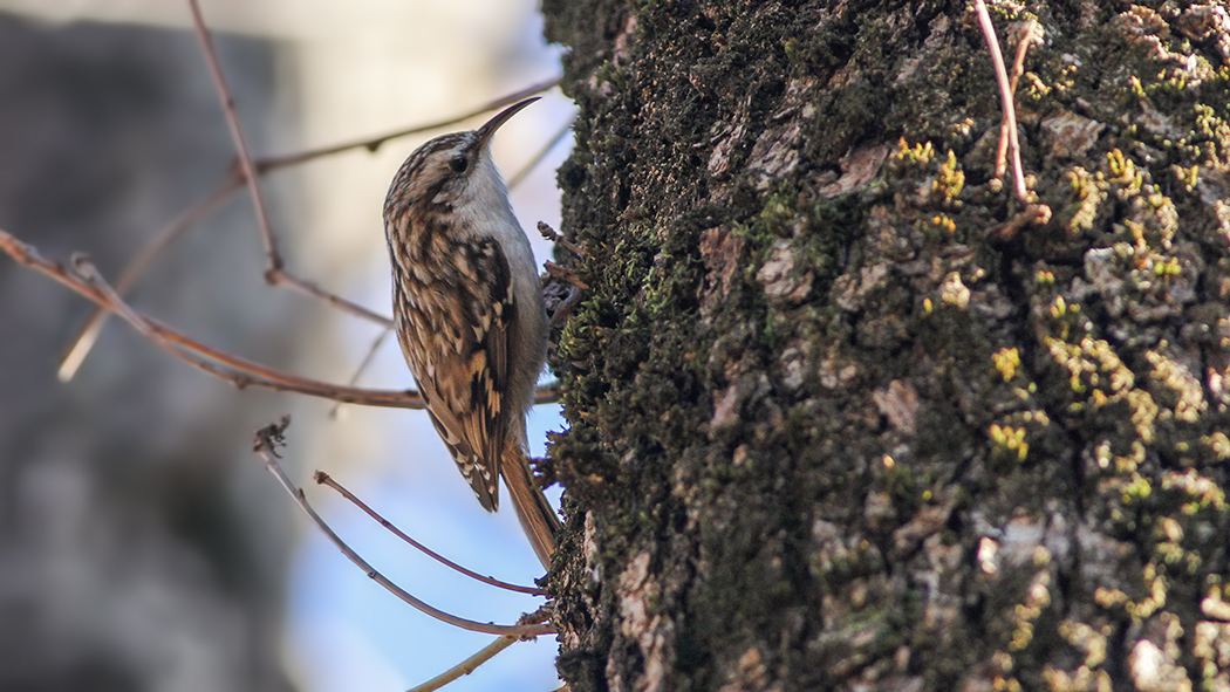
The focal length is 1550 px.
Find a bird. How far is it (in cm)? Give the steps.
Position in the image: (472, 315)
Endpoints: (439, 138), (546, 566)
Size in pixels = sqrt((546 - 439)^2 + (566 - 138)^2) = 441 px
Actual size: about 11.9 cm
Depth = focal length * actual size / size in pixels = 1550 * 11.9 / 441 = 41.8 cm
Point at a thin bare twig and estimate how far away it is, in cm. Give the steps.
Position in the image: (236, 184)
Endpoints: (57, 372), (557, 81)
Size in pixels = sqrt((557 - 57)^2 + (372 - 81)^2) = 579 px
Actual size: about 12.7 cm
Depth = focal length * actual size / size in pixels = 1550 * 12.7 / 579 = 34.0 cm
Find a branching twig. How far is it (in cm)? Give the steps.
Position in the image: (300, 499)
Endpoints: (253, 450), (532, 637)
Size in pixels = sqrt((532 - 253)^2 + (637 - 450)^2) = 336 px
Actual size: about 7.3 cm
Depth = focal length * actual size / size in pixels = 1550 * 7.3 / 336 = 33.7 cm
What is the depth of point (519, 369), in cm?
41.4
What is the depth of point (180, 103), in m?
0.536
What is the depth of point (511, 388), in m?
0.413
